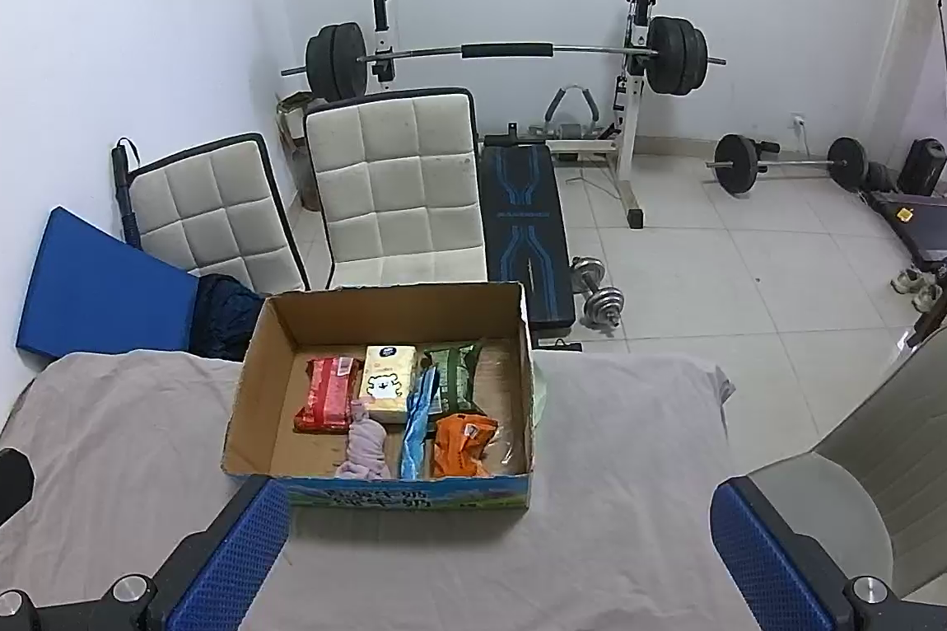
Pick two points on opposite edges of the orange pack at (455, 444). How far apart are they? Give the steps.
Real size ≈ 6.0 cm
Edge pixels: (433, 444), (489, 445)
Apparent size = sqrt((489 - 433)^2 + (445 - 444)^2) = 56 px
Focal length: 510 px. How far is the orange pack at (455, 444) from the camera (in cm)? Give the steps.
Distance = focal length * real size / apparent size = 510 * 6.0 / 56 = 54.6 cm
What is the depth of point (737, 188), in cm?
206.9
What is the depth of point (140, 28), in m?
0.852
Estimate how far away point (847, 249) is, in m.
1.912
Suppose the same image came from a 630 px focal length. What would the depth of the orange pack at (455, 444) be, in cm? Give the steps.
Distance = focal length * real size / apparent size = 630 * 6.0 / 56 = 67.5 cm
